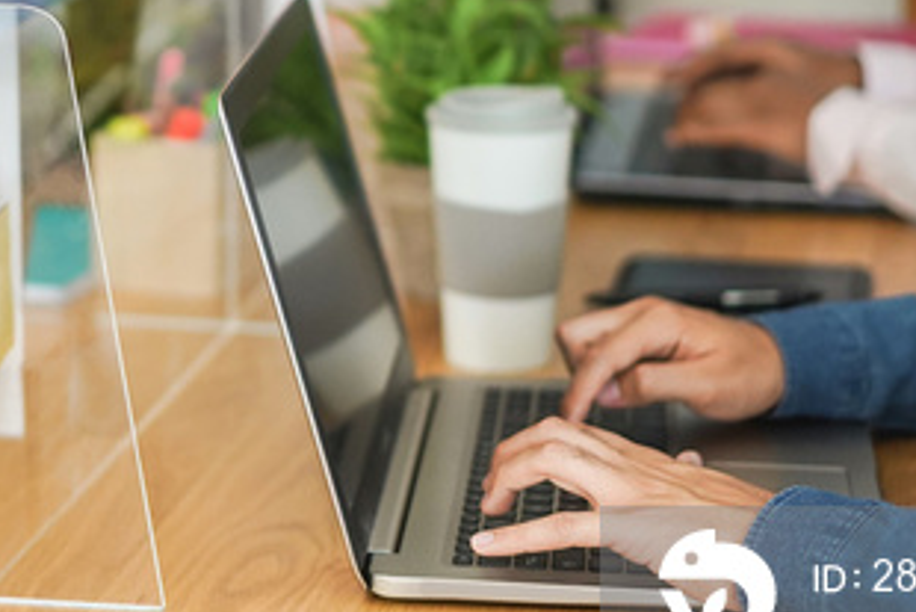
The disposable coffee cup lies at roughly 1.91 metres from the camera.
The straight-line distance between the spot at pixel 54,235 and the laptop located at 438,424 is 0.24 metres.
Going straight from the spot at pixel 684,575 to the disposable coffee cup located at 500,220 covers 0.41 metres.
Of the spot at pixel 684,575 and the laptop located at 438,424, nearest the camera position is the spot at pixel 684,575.
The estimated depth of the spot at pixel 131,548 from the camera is 1.66 metres.
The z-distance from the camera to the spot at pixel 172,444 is 1.82 metres.
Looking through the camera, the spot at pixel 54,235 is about 1.70 metres away.
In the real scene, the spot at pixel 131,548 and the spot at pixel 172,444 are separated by 0.17 metres, point to point.
